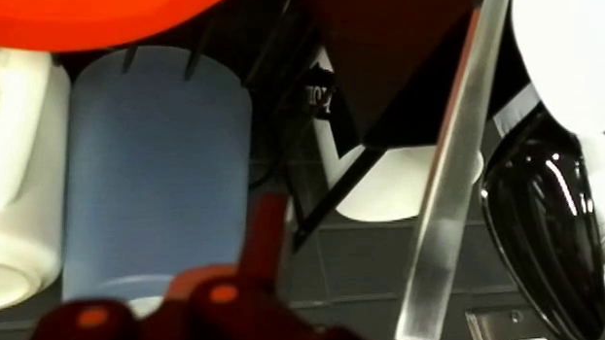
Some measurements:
[INFO] spatial distance the flat silver metal utensil at 452,203 to pixel 508,186: 45 millimetres
[INFO] the flat silver metal utensil at 452,203 observed depth: 178 millimetres
[INFO] Euclidean distance pixel 221,256 to pixel 253,289: 181 millimetres
[INFO] camera depth of pixel 221,256: 297 millimetres
[INFO] pixel 508,186/pixel 253,289 farther from lens: pixel 508,186
